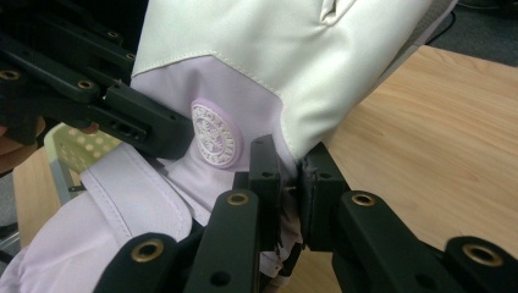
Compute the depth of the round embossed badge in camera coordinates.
109 millimetres
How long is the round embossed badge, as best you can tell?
29 millimetres
